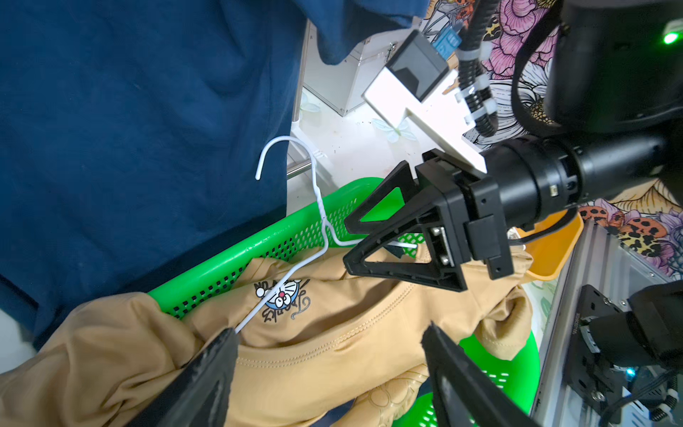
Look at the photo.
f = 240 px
**pixel (506, 204) or the tan t-shirt at pixel (369, 306) nearer to camera**
pixel (506, 204)

**Please tell me whether pixel (287, 59) or pixel (350, 331) is farther from the camera.**
pixel (350, 331)

**Answer this for the image: pixel (518, 310) closer to the camera than pixel (199, 71)? (yes/no)**
no

**Using depth, how far is pixel (518, 310) from the tan t-shirt at pixel (369, 306)?**
157 millimeters

**Let me check the distance from pixel (506, 204) to pixel (287, 59).**
175 millimeters

